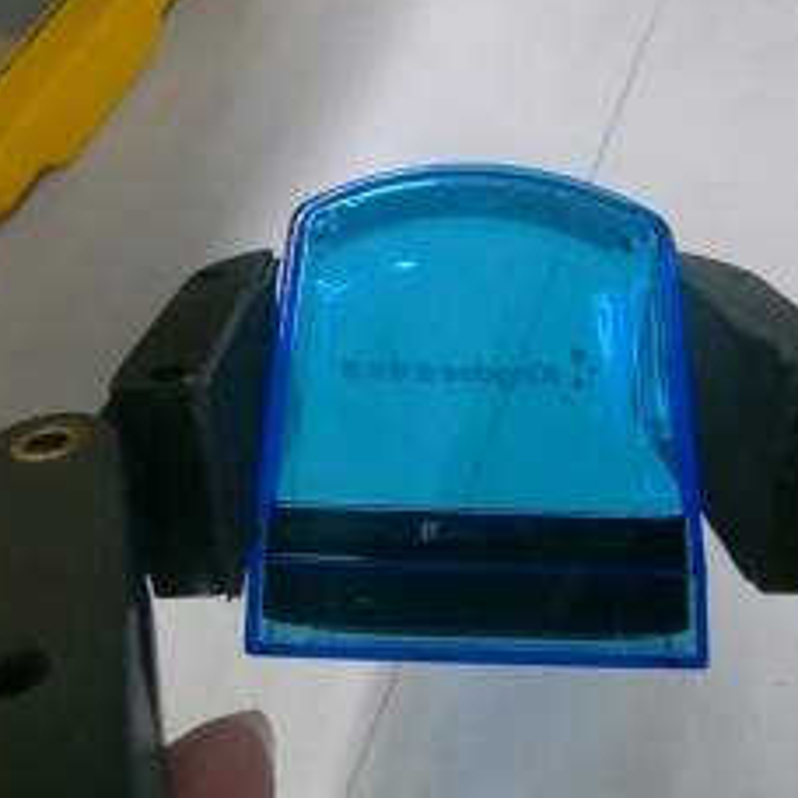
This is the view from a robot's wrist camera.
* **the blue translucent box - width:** 0.05 metres.
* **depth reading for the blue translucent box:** 0.09 metres.
